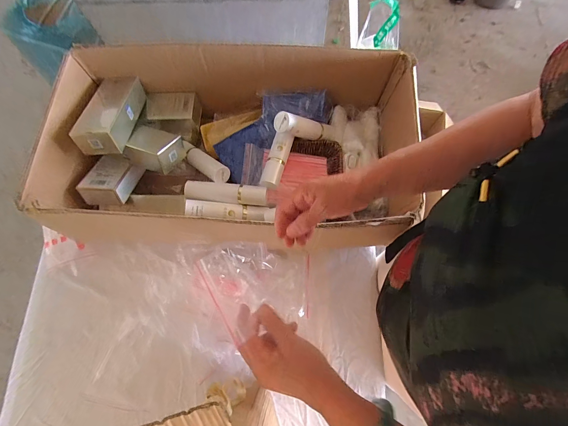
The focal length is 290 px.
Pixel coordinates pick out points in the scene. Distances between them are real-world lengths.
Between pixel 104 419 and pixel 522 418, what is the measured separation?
71.9cm

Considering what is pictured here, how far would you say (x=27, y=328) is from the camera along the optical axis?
0.65 m

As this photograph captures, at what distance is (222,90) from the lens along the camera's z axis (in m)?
0.70

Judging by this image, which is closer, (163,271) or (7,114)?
(163,271)

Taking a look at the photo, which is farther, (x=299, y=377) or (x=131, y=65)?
(x=131, y=65)

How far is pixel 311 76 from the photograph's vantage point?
0.64m

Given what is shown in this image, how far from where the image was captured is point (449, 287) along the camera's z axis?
8.91 inches

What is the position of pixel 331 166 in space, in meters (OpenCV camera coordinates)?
(0.109, -0.105, 0.664)

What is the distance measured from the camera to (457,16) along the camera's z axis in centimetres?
173.1

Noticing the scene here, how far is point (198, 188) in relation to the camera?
611 millimetres

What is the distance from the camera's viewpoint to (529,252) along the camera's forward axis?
186mm

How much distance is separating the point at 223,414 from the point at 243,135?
52.3cm

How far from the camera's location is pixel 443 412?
0.698 ft

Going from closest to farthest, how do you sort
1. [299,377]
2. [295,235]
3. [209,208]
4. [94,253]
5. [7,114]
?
[299,377], [295,235], [209,208], [94,253], [7,114]

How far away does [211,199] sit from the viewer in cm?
61.2

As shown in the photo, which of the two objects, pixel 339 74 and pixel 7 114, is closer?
pixel 339 74

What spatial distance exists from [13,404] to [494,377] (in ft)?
2.81

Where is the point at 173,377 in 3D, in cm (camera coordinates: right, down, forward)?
(-23.1, 34.3, 61.2)

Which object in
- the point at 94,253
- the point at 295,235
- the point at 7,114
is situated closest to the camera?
the point at 295,235

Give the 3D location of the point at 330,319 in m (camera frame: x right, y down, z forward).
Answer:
(0.099, 0.229, 0.629)

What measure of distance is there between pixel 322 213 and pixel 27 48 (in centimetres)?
131.5

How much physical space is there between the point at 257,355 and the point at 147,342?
1.305ft

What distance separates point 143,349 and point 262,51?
65.3 centimetres
